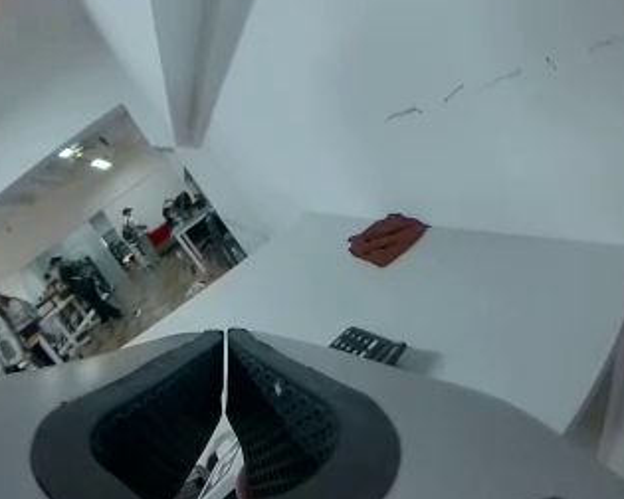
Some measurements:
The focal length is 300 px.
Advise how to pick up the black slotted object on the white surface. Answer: Open the jaws, line them up with opposite edges of the object, and close them gently before lifting.
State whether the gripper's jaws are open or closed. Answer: Closed at the tips.
The point at (54, 157) vs the spot @ (371, 345): how much deeper into the scene is the first? Answer: 138cm
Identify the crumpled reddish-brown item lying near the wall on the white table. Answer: It looks like a piece of cloth.
